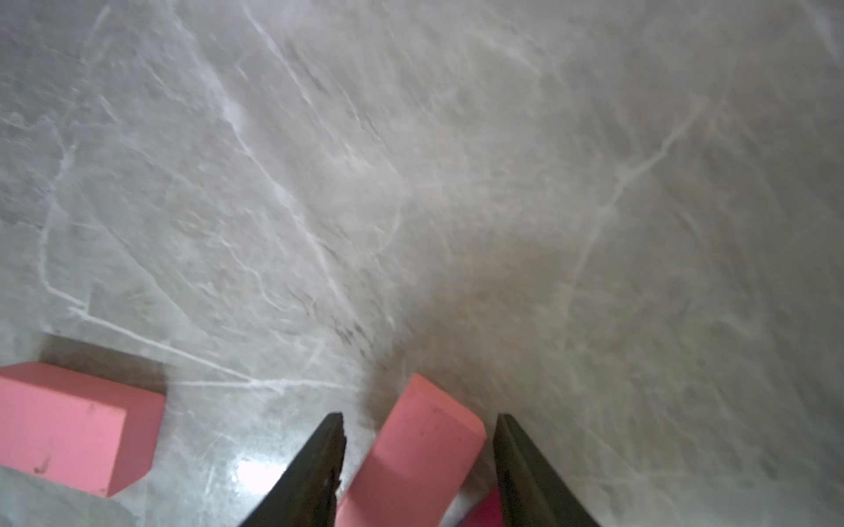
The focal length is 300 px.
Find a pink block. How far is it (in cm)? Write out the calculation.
Position in the image: (432, 438)
Opposite edges: (372, 447), (455, 495)
Size in the image = sqrt((455 - 372)^2 + (495 - 447)^2) = 96 px
Real size: about 2.8 cm
Depth = focal length * real size / size in the image = 300 * 2.8 / 96 = 8.8 cm
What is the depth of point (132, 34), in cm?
13.1
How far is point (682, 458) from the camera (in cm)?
9.9
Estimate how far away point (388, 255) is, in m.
0.113
